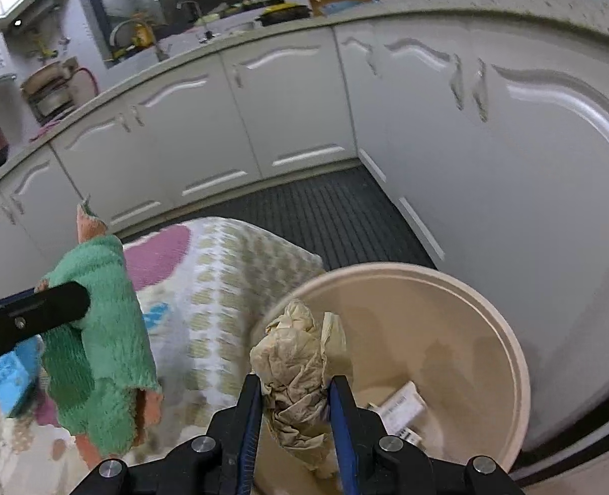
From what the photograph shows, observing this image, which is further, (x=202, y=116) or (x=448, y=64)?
(x=202, y=116)

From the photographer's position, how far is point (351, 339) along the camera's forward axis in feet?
1.230

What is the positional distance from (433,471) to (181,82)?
55.63 inches

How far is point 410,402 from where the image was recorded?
39.3cm

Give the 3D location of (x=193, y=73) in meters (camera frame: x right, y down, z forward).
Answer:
(-0.441, -0.754, 1.100)

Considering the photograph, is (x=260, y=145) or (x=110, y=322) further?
(x=260, y=145)

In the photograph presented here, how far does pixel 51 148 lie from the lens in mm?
1102

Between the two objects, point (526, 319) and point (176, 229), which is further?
point (526, 319)

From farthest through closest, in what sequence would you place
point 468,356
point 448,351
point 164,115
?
1. point 164,115
2. point 448,351
3. point 468,356

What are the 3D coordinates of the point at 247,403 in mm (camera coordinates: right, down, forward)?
(-18, 50, 90)

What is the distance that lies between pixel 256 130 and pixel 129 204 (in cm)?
73.9

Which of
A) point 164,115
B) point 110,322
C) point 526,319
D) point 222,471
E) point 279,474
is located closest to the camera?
point 222,471

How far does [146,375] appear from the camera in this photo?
124 millimetres

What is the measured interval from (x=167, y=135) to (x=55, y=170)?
60.2 cm

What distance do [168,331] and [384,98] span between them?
0.894 meters

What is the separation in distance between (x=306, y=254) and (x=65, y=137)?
1.428 metres

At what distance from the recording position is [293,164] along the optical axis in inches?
56.77

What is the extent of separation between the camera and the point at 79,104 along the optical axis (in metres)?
1.427

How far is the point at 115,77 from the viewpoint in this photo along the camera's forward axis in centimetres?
142.7

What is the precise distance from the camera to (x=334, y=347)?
0.112 metres

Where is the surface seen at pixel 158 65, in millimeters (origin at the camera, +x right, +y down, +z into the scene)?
(-576, -794, 1032)

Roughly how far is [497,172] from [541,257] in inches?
6.24

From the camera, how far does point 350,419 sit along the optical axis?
0.082m
